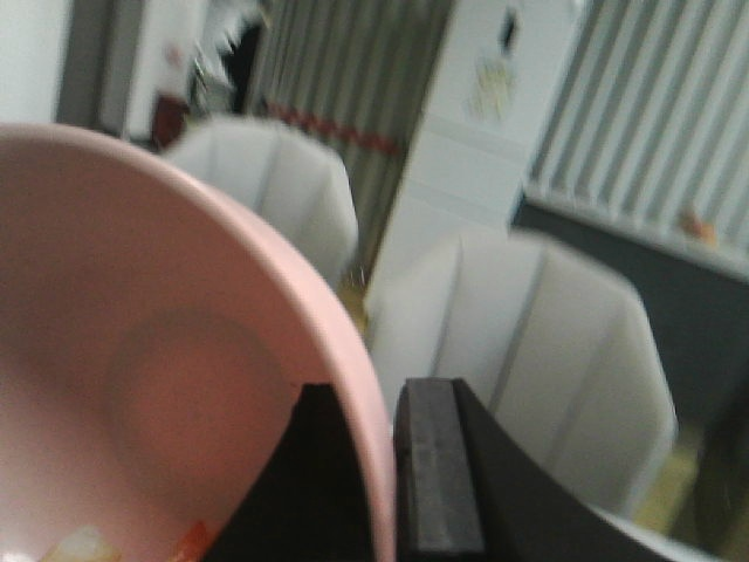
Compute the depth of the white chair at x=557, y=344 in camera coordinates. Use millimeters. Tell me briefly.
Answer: The depth is 1069 millimeters.
